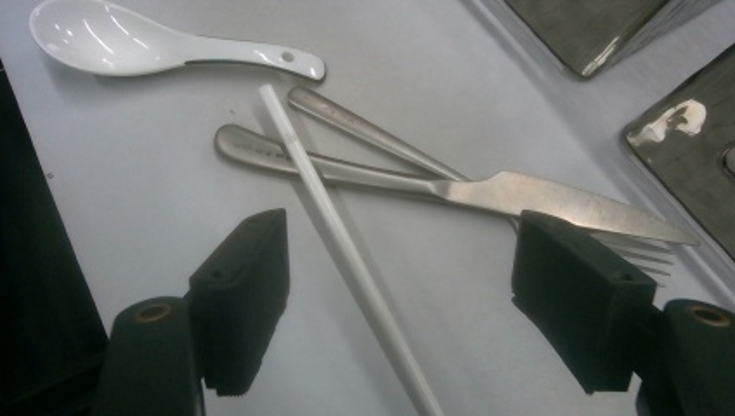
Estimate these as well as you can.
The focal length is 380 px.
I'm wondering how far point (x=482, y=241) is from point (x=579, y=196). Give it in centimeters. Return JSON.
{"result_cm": 5.1}

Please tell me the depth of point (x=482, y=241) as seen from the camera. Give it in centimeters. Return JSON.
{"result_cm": 18.0}

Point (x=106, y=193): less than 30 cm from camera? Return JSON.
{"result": true}

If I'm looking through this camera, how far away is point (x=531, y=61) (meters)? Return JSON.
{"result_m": 0.219}

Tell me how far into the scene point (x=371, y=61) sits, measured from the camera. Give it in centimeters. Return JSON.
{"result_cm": 20.9}

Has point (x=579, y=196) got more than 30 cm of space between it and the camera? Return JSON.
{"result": false}

